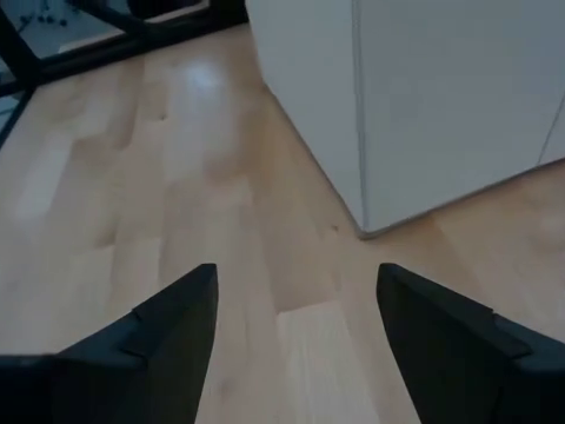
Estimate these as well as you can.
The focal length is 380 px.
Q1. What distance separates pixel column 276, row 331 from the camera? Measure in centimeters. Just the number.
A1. 25.3

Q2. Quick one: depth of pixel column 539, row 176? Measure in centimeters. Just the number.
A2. 30.3

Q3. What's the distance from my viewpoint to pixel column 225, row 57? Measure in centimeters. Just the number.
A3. 57.2

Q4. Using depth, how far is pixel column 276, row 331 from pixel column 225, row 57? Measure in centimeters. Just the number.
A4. 45.5

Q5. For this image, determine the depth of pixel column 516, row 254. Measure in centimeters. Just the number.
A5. 26.1

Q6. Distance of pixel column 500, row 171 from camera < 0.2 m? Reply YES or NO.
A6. NO

